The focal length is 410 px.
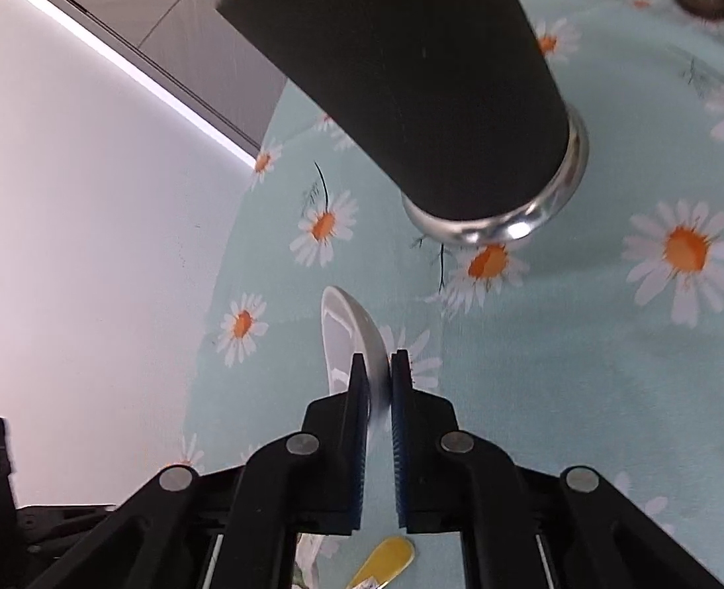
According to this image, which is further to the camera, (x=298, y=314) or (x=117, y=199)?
(x=117, y=199)

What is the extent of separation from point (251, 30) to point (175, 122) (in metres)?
1.612

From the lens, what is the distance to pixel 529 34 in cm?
13.5

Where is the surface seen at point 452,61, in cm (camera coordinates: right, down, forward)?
(3.1, -8.1, 12.3)

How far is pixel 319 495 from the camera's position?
7.4 cm

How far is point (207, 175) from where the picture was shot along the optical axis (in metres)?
1.563

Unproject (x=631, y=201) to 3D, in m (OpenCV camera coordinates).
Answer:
(0.129, -0.042, 0.160)

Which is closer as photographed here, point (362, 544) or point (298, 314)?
point (362, 544)

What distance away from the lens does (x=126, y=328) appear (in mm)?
1250

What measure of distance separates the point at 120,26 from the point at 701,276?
1679mm

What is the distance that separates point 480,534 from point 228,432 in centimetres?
25.1

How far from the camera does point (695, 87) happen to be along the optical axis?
14.7 cm

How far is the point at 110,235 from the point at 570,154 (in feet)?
4.744

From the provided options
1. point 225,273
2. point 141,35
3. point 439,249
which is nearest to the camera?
point 439,249

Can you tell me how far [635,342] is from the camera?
0.140 metres

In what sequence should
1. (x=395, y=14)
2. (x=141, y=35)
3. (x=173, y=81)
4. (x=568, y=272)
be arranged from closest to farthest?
1. (x=395, y=14)
2. (x=568, y=272)
3. (x=141, y=35)
4. (x=173, y=81)

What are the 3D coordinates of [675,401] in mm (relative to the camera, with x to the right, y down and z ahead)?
(122, 45, 120)

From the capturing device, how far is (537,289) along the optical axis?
0.178 m

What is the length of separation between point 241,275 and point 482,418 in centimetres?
23.9

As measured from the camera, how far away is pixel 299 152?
1.187 feet

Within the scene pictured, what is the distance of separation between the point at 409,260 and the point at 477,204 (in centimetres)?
5.7

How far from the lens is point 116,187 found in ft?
4.066
